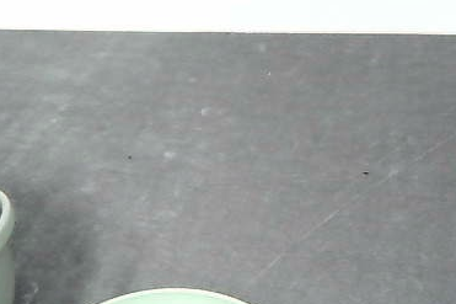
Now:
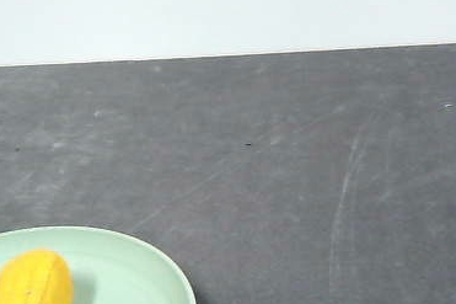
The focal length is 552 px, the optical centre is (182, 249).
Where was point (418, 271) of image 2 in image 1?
out of view
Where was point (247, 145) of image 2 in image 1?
[364, 175]
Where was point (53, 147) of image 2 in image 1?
[165, 157]
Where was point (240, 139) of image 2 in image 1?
[356, 165]
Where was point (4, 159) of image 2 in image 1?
[118, 170]
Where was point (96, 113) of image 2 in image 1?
[203, 112]
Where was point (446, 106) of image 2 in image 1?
out of view
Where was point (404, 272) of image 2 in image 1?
out of view
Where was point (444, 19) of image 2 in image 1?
out of view
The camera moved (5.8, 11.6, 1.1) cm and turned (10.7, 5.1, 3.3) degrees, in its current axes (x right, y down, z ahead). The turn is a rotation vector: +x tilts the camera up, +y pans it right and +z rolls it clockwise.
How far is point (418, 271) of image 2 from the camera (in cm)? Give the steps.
In image 1: out of view, so can't triangulate
Depth by eye ≈ 33.5 cm
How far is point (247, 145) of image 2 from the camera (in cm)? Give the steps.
In image 1: (364, 175)
Lens distortion: small
Without the rotation = (364, 175) rotated by (-10.7, -5.1, -3.3) degrees = (308, 270)
Disparity in y = 270 - 145 = 125 px
Pixels from centre = 270 - 249 = 21 px
Depth = (focal length · move down - pixels from centre · move ahead) / disparity = (552 · 11.6 - 21 · 1.1) / 125 = (6403.2 - 23.1) / 125 = 6380.1 / 125 = 51.0 cm
